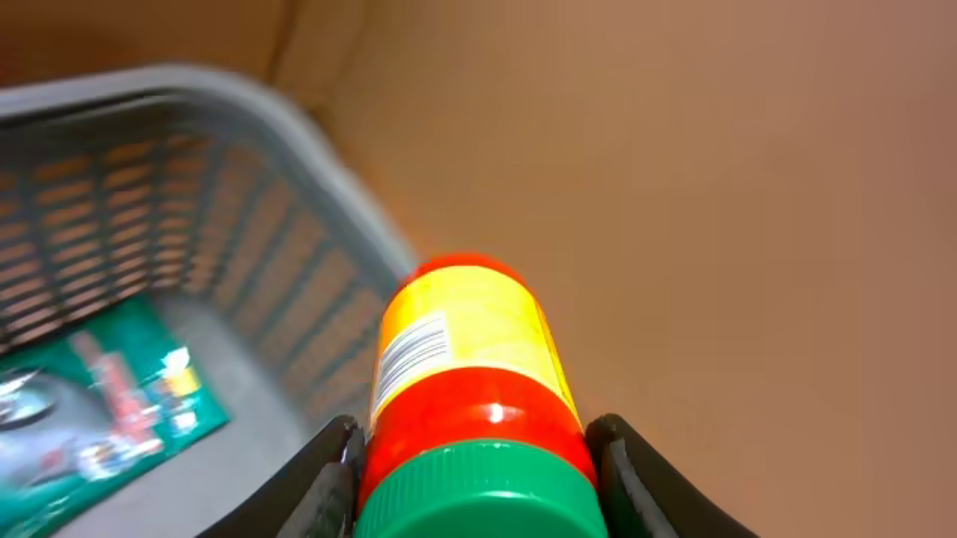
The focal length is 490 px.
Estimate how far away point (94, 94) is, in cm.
25.4
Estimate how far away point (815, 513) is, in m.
0.588
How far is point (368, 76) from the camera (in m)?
0.654
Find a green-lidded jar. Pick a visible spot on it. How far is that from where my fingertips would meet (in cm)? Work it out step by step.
Where the fingertips would meet: at (475, 442), depth ~ 9.5 cm
Green-lidded jar: at (480, 487), depth ~ 6.6 cm
Ahead = object depth - fingertip depth = 6.6 - 9.5 = -2.9 cm
Right of the fingertips ~ 0.1 cm
Down from the fingertips ~ -0.4 cm
Total distance = sqrt(ahead**2 + right**2 + down**2) = sqrt((-2.9)**2 + 0.1**2 + (-0.4)**2) = 2.9 cm
